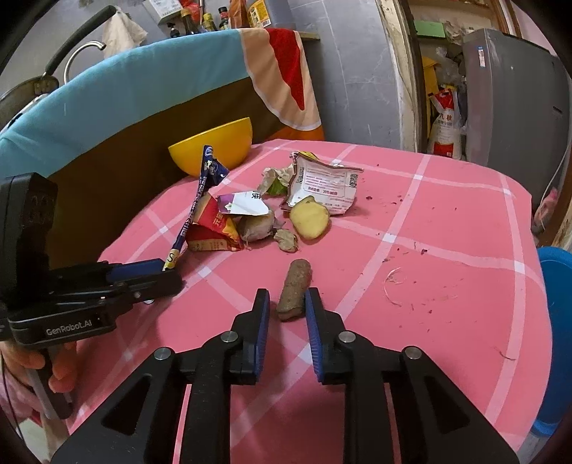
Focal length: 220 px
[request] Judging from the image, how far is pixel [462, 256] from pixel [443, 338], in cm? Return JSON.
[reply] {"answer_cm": 6.4}
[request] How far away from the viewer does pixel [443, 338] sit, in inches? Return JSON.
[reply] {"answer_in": 3.2}
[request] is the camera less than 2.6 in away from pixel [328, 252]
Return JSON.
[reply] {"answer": false}
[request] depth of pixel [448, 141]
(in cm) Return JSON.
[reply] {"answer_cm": 104.1}
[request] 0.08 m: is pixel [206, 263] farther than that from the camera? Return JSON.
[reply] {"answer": true}
